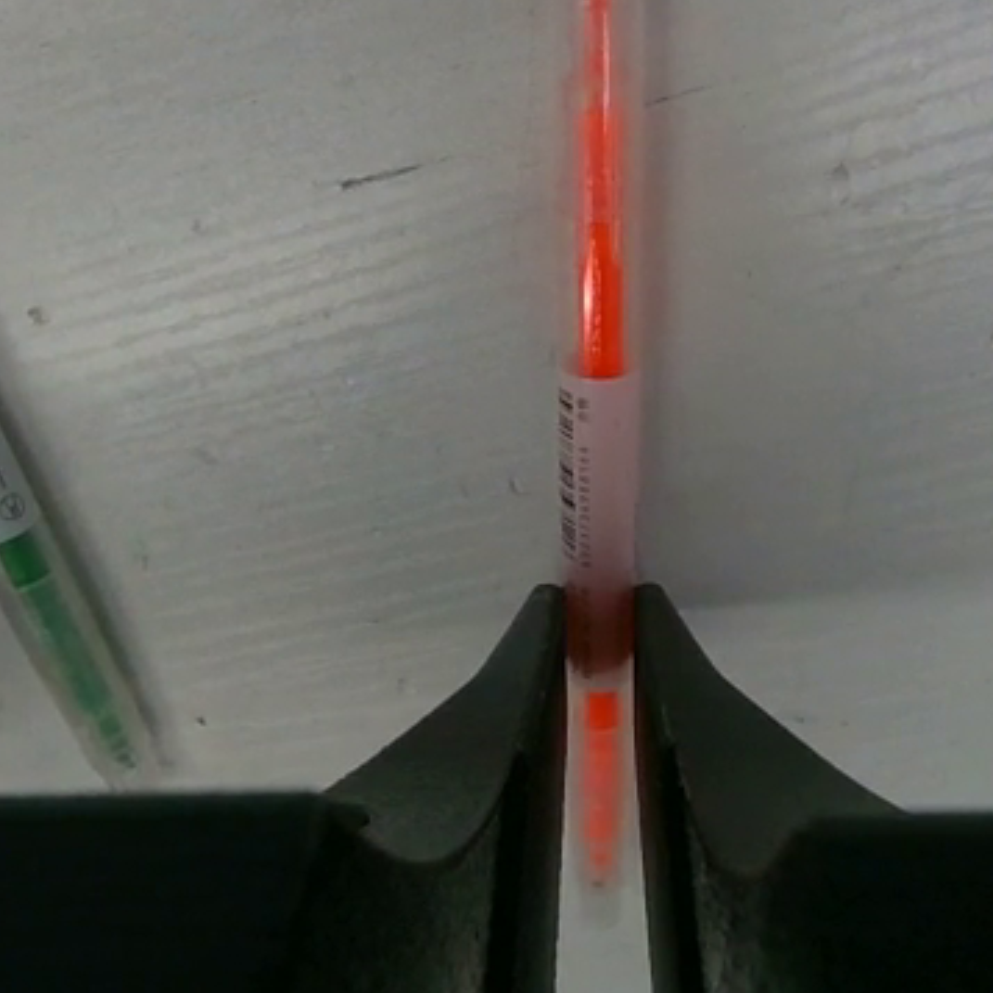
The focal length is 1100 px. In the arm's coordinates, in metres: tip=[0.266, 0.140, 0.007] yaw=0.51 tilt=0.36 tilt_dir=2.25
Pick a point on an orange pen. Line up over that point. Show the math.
Orange pen: pixel (599, 388)
Going straight down, the gripper lands at: (603, 572)
Error right in the picture ≈ 0.000 m
Error up in the picture ≈ 0.030 m
Picture right, in the arm's axes = (cos(yaw), sin(yaw)) = (cos(0.51), sin(0.51)) = (0.873, 0.488)
Picture up, in the arm's axes = (-sin(yaw), cos(yaw)) = (-0.488, 0.873)
Move = error right × picture right + error up × picture up = 0.000 × (0.873, 0.488) + 0.030 × (-0.488, 0.873) = (-0.015, 0.026) m
Target = tip + move = (0.266, 0.140) + (-0.015, 0.026) = (0.251, 0.166) m
Length of the move = √((-0.015)² + 0.026²) = 0.030 m
Lined up already (within 0.02 m)? 0.030 ≥ 0.02, so no
